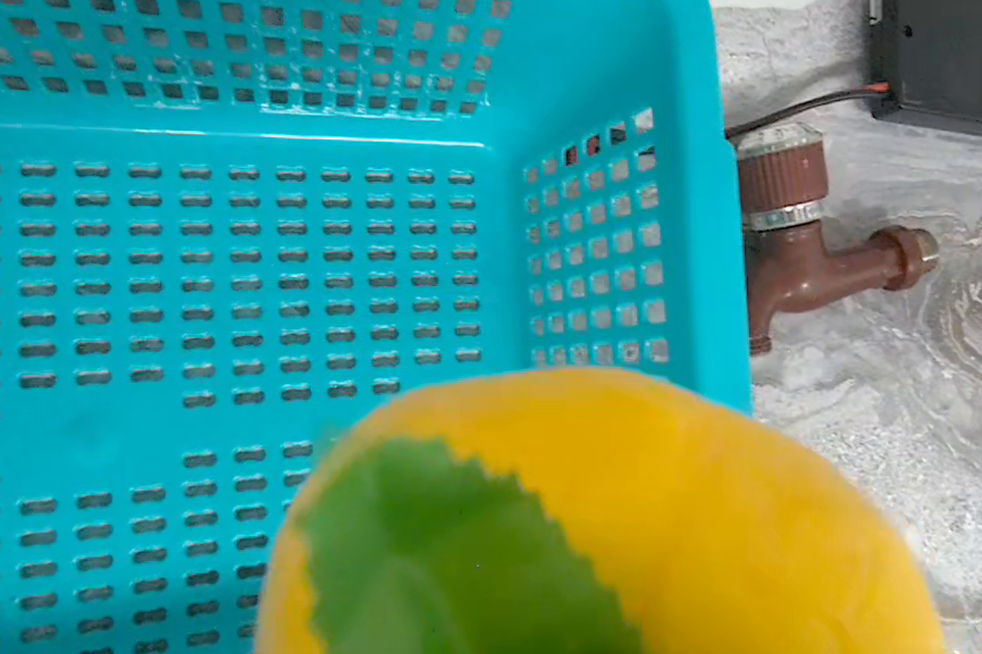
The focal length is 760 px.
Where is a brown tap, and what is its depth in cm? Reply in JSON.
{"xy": [803, 277], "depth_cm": 31.5}
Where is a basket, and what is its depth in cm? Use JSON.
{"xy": [251, 131], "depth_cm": 26.0}
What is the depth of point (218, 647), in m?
0.249
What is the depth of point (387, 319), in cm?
27.4
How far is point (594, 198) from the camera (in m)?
0.245
